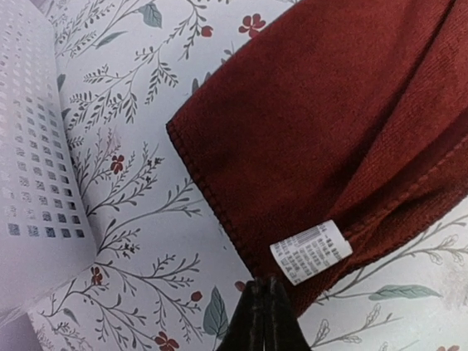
In image terms, is the white care label left of the end effector?
Answer: no
Should you shift left or right to be lined up with the dark red towel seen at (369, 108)?
Answer: right
Tell me whether the hand should shift up or down, as the wrist camera sees it, to point at the dark red towel.
Answer: up
What up/down adjustment of the end effector, in its own frame, centers it on the white care label in centimetres?
Answer: 1.0 cm up
